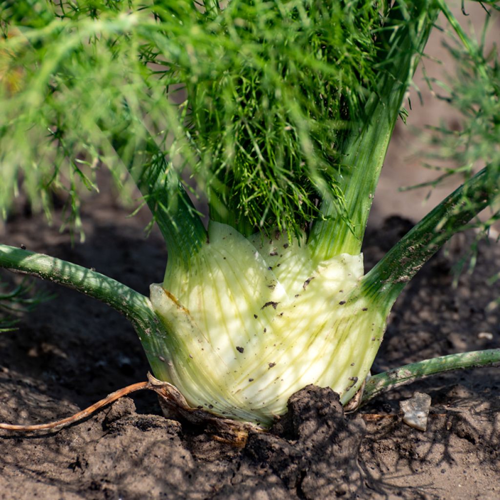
In the real world, how wide is the overlapping bulb sheath? In inches, please. No need to be exact.
=> 4 in.
What's the camera depth reading for the green stalk at (372, 137)? In inches, please. No need to be exact.
=> 13 in.
In this picture, how far from the camera is the overlapping bulb sheath? In inches, please. No need to be exact.
=> 14 in.
For a 1 in opening, is the small stone at (416, 410) narrow enough? (yes/no)
=> Yes.
